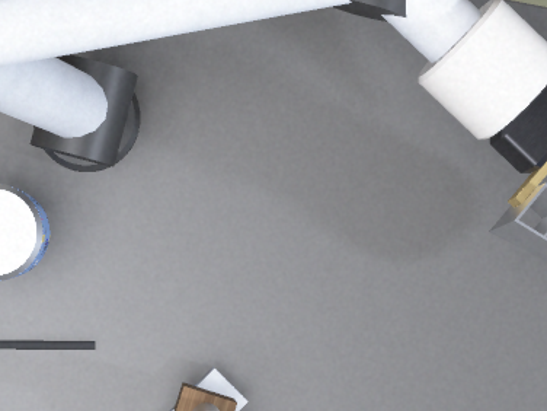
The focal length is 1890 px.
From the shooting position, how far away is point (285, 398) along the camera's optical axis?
1.391 meters

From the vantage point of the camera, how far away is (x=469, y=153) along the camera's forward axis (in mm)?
1404

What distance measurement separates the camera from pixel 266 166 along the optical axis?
1393mm

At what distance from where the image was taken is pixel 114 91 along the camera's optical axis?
125.8 centimetres

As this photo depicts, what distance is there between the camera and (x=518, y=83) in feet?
3.889

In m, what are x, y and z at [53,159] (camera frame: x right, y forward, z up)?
(-0.160, 1.364, 0.033)

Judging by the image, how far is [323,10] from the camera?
139.8 centimetres

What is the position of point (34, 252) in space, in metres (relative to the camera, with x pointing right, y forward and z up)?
(-0.160, 1.259, -0.032)

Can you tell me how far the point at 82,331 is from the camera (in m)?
1.380

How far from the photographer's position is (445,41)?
1.198 m

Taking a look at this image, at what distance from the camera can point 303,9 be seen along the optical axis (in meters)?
1.164
